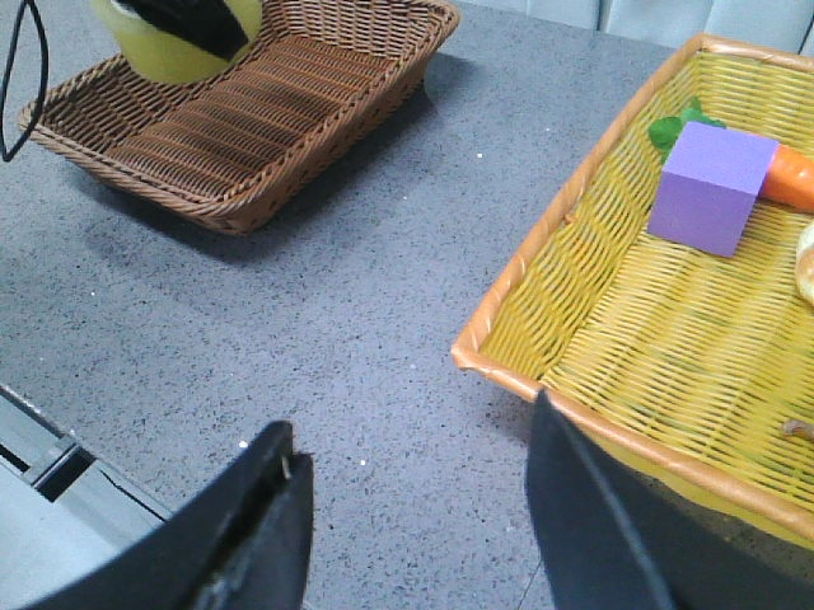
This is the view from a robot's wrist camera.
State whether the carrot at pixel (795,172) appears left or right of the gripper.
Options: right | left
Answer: right
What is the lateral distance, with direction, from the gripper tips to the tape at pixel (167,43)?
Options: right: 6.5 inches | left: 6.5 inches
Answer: left: 6.5 inches
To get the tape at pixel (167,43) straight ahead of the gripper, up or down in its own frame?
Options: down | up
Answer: up
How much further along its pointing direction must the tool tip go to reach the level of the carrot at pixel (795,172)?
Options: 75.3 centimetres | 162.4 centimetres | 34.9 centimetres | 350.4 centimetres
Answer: 34.9 centimetres
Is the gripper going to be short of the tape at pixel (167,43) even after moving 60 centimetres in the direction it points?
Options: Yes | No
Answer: No
